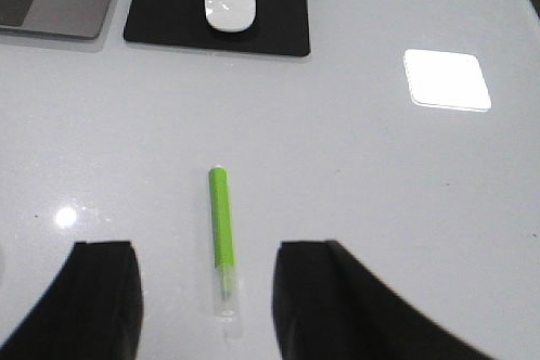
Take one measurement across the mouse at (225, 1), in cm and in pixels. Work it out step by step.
Real size ≈ 5.8 cm
Edges: (204, 1), (255, 1)
Apparent size = 255 − 204 = 51 px
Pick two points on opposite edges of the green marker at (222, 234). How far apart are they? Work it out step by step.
Real size ≈ 12.6 cm
Edges: (218, 166), (228, 316)
Apparent size = √((228 − 218)² + (316 − 166)²) = 150 px
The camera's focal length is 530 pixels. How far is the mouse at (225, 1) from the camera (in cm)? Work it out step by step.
Depth = focal length × real size ÷ apparent size = 530 × 5.8 ÷ 51 = 60.3 cm
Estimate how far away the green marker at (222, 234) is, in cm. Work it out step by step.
Depth = focal length × real size ÷ apparent size = 530 × 12.6 ÷ 150 = 44.5 cm
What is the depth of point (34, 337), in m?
0.082
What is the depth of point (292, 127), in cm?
51.8
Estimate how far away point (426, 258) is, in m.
0.435
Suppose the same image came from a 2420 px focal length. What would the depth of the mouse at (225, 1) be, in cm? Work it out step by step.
Depth = focal length × real size ÷ apparent size = 2420 × 5.8 ÷ 51 = 275.2 cm
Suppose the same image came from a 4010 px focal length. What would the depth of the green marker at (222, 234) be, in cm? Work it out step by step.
Depth = focal length × real size ÷ apparent size = 4010 × 12.6 ÷ 150 = 336.8 cm
